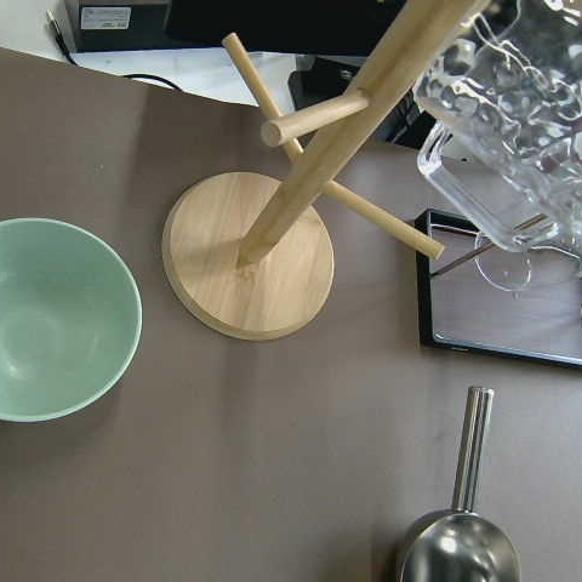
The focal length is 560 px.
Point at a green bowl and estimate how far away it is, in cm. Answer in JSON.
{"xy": [28, 308], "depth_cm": 39.6}
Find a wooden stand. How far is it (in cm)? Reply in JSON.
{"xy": [246, 245], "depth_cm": 44.5}
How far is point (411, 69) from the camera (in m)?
0.250
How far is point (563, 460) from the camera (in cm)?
50.0
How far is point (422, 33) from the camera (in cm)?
23.3
